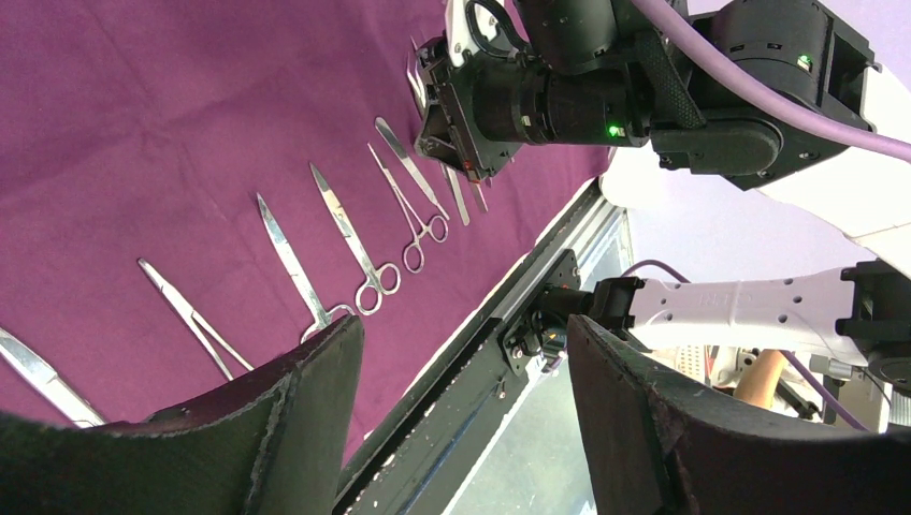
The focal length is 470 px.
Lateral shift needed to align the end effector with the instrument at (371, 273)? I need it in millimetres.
left 78
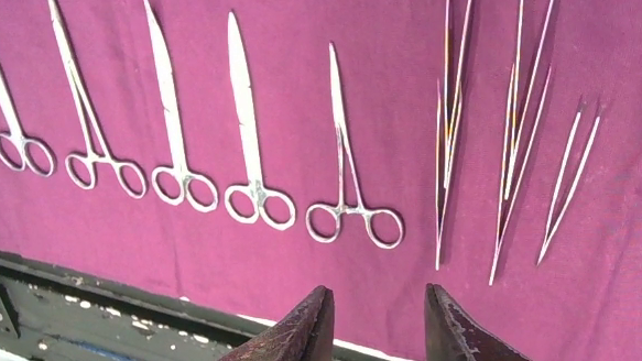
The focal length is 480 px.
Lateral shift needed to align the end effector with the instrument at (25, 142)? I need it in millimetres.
left 271
